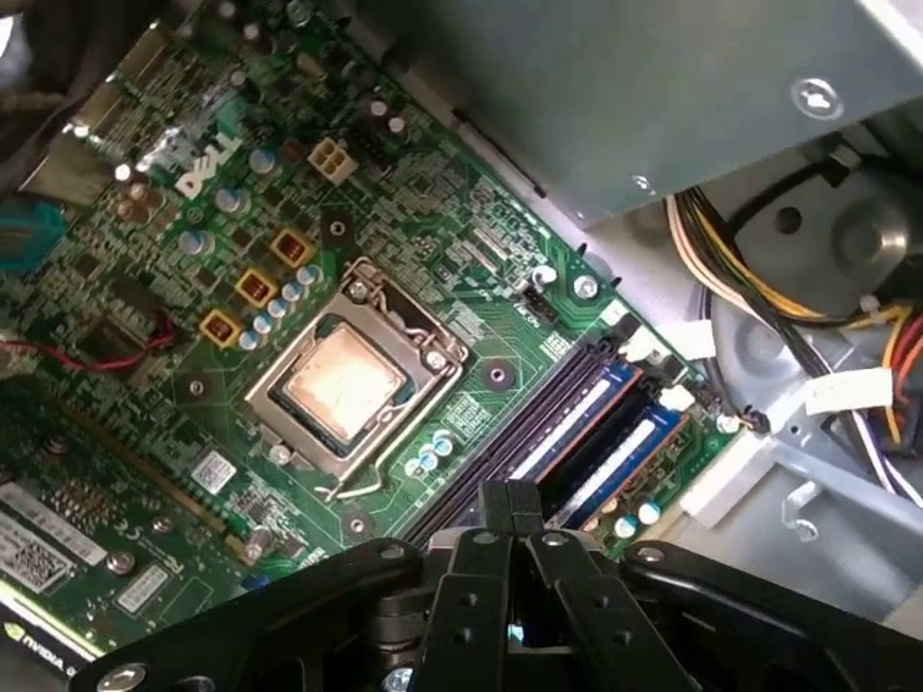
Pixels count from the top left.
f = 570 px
Question: From what you can see, is the processor socket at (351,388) too wide to fit between fingers opened to 100 mm? Return JSON.
Answer: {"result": false}

Question: The small white connector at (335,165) doesn't move. Which direction in the frame, up or down, does the processor socket have to travel to reach it? Return JSON.
Answer: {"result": "up"}

Question: Starting at the processor socket in the picture, would you move down or up to reach the green motherboard at (286,219)? Return JSON.
Answer: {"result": "up"}

Question: Determine whether the green motherboard at (286,219) must move left or right to become horizontally centred in the image. Return JSON.
Answer: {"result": "right"}

